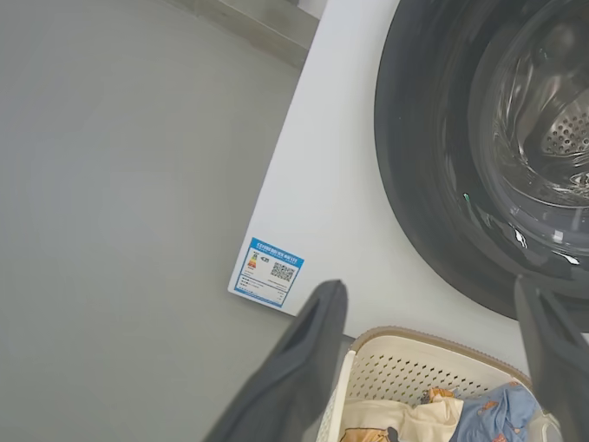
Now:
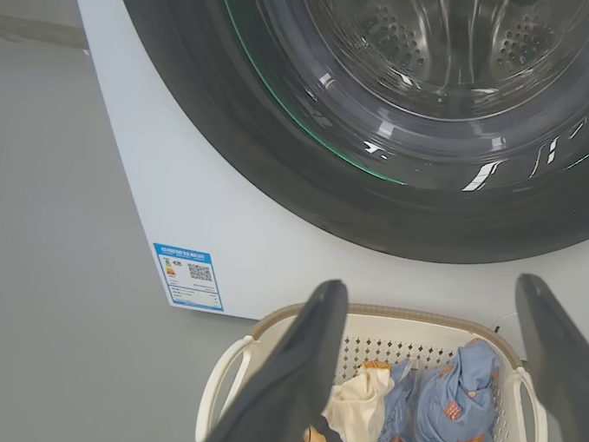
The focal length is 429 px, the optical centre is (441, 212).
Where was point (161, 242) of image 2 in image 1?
[261, 239]
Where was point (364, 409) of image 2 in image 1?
[445, 432]
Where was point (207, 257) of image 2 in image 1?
[300, 262]
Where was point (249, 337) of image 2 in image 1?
[352, 352]
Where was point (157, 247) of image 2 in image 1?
[254, 241]
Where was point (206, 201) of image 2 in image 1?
[332, 218]
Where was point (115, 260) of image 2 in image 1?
[163, 227]
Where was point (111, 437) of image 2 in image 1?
[177, 417]
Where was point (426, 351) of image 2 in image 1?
[466, 383]
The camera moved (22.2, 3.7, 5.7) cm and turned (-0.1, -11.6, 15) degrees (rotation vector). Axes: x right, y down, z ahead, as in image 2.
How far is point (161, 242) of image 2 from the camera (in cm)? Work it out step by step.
In image 1: (261, 239)
Lens distortion: small
Corrected for the turn = (261, 239) rotated by (0.1, 11.6, -15) degrees = (367, 269)
Disparity in x = 367 - 161 = 206 px
Pixels from centre = 367 - 441 = -74 px
Depth = (focal length × move right - pixels from centre × move ahead) / disparity = (429 × 22.2 - (-74) × 5.7) / 206 = (9523.8 - (-421.8)) / 206 = 9945.6 / 206 = 48.3 cm
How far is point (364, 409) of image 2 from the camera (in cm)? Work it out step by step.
In image 1: (445, 432)
Lens distortion: small
Corrected for the turn = (445, 432) rotated by (0.1, 11.6, -15) degrees = (592, 419)
Disparity in x = 592 - 364 = 228 px
Pixels from centre = 592 - 441 = 151 px
Depth = (focal length × move right - pixels from centre × move ahead) / disparity = (429 × 22.2 - 151 × 5.7) / 228 = (9523.8 - 860.7) / 228 = 8663.1 / 228 = 38.0 cm
